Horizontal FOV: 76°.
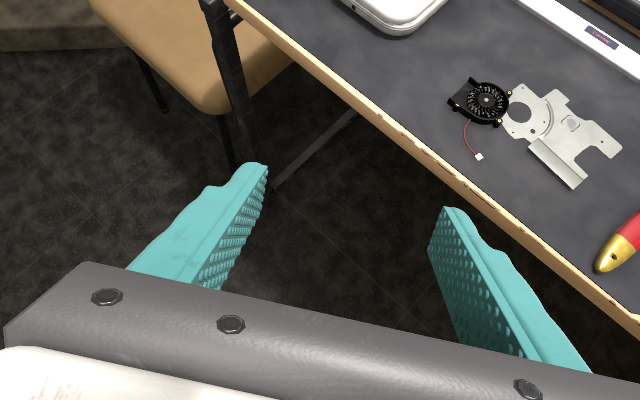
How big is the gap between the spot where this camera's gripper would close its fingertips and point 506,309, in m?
0.087

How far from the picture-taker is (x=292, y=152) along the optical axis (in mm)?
1207

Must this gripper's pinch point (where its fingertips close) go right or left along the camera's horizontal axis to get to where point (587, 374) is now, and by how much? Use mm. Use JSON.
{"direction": "right", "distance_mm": 36}

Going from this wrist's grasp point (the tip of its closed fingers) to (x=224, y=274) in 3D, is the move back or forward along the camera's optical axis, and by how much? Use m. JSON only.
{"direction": "back", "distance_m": 0.055}

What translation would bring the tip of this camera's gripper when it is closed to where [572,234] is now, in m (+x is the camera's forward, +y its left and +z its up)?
(0.170, -0.206, -0.026)

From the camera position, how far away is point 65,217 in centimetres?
112.3

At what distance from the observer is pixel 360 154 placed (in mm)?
1211

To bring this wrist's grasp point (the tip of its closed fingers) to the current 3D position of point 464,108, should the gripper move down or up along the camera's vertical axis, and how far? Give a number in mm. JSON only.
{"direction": "up", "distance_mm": 91}

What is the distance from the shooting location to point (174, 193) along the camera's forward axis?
1.154 meters

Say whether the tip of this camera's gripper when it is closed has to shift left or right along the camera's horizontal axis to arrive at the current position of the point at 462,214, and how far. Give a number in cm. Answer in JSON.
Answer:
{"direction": "right", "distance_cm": 4.7}

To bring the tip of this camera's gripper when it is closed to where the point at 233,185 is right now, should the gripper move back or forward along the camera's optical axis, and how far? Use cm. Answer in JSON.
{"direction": "back", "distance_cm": 3.6}

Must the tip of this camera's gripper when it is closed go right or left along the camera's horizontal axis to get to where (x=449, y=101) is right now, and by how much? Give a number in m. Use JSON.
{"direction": "right", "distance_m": 0.111}

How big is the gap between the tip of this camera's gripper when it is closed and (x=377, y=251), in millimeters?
948

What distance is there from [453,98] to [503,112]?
1.93 inches

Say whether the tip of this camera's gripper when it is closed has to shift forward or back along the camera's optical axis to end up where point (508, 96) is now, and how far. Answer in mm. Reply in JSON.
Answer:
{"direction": "forward", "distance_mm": 207}

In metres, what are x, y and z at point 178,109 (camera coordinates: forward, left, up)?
(1.247, 0.432, 0.276)

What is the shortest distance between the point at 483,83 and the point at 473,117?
0.040 meters

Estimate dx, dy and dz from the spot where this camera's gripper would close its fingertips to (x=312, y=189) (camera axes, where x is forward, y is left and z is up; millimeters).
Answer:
(984, 35, 34)

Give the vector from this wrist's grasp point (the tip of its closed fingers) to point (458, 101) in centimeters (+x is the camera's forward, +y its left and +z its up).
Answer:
(21.1, -12.1, 10.0)

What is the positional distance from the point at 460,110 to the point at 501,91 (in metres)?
0.046
